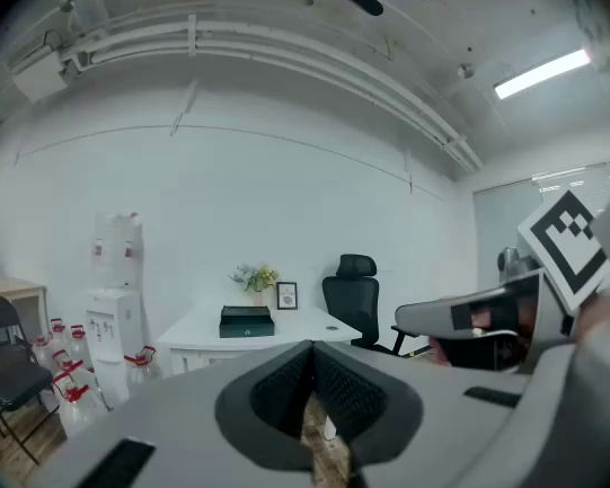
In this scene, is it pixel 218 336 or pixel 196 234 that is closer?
pixel 218 336

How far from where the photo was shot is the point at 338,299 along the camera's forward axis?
48.36 inches

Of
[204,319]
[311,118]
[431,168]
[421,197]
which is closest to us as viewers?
[204,319]

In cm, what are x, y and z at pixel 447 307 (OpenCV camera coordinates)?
(10.9, 4.6, 10.1)

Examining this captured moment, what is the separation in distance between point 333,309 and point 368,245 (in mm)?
693

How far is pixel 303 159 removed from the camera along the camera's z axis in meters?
1.388

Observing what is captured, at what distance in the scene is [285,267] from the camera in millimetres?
1248

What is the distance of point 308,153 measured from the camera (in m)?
1.409

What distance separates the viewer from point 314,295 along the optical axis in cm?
129.4

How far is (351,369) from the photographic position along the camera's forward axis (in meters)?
0.067

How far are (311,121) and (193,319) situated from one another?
1853mm

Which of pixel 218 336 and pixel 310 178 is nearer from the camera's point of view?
pixel 218 336

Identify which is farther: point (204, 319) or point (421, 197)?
point (421, 197)

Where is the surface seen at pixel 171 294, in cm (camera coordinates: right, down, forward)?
(-91.0, 33.1, 95.5)

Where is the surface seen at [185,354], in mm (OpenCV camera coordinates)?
(-461, 413, 492)

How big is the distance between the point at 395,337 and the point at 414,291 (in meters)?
0.571

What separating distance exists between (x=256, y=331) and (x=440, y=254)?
2444mm

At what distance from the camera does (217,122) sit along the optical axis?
1.168m

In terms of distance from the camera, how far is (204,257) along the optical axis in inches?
41.91

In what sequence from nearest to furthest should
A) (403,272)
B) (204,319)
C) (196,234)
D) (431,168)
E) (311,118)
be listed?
(204,319)
(196,234)
(311,118)
(403,272)
(431,168)

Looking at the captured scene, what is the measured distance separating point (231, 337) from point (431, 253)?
7.591ft

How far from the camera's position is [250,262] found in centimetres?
116.7

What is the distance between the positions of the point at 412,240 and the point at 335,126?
148.0cm
